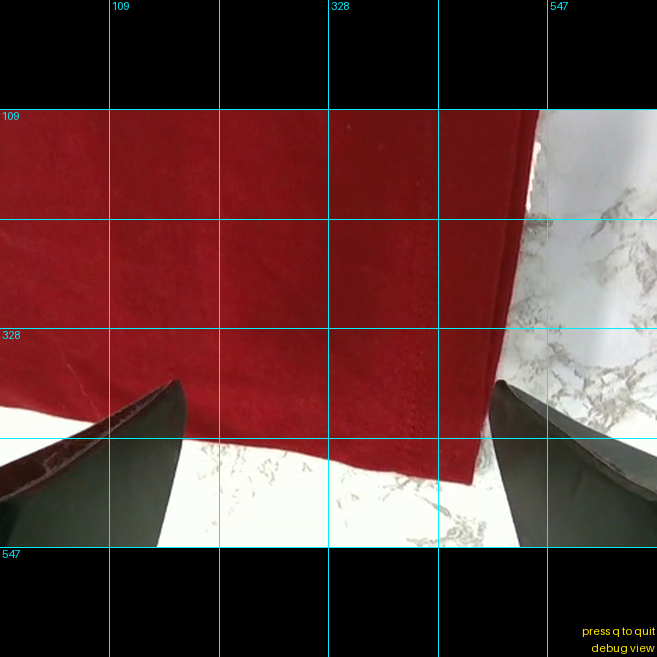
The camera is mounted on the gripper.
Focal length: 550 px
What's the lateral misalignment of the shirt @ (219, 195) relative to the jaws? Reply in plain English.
From here, 1.3 inches left.
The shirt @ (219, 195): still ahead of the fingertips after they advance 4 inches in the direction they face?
No.
